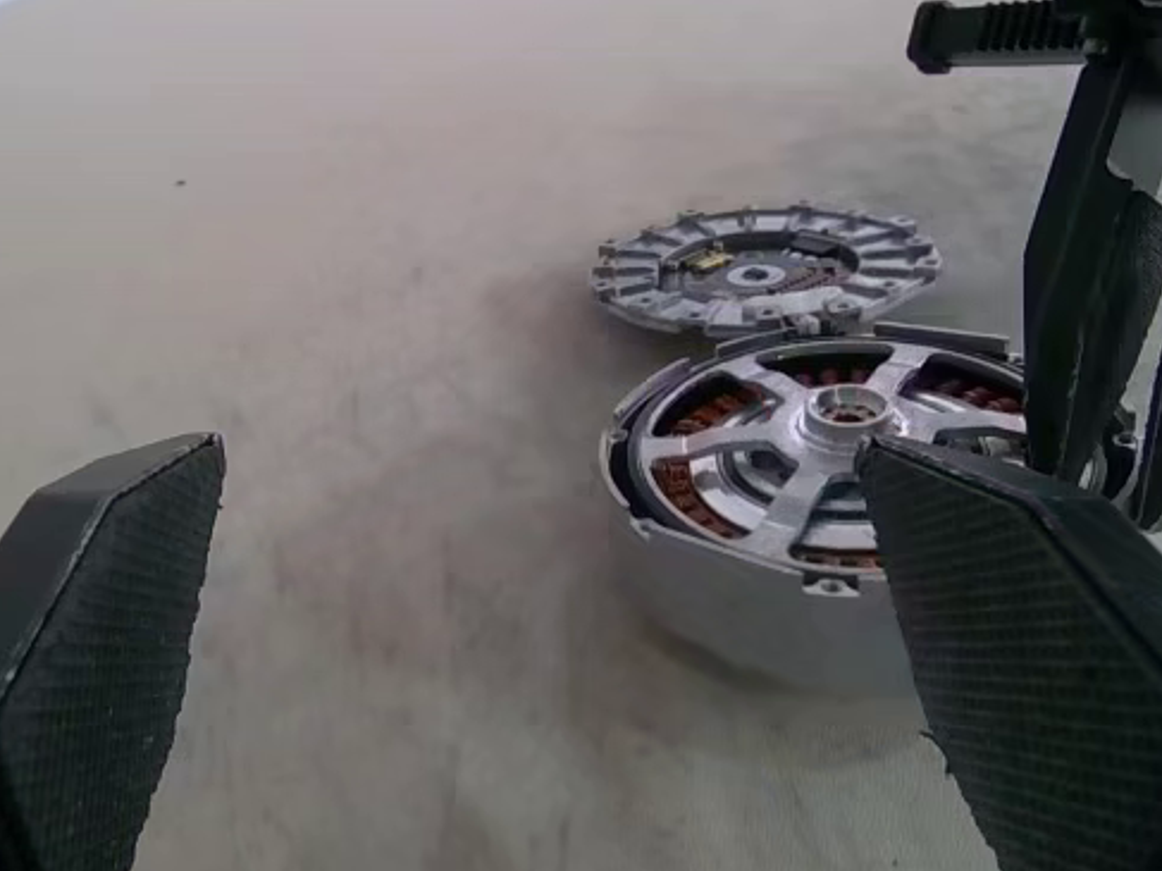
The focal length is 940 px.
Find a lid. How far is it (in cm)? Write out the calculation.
Pixel: (802, 268)
Endpoints: (592, 282), (940, 261)
Apparent size = sqrt((940 - 592)^2 + (282 - 261)^2) = 349 px
Actual size ≈ 8.7 cm
Depth = focal length * actual size / apparent size = 940 * 8.7 / 349 = 23.4 cm
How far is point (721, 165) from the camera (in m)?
0.318
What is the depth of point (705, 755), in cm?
15.6
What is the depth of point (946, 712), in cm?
8.7
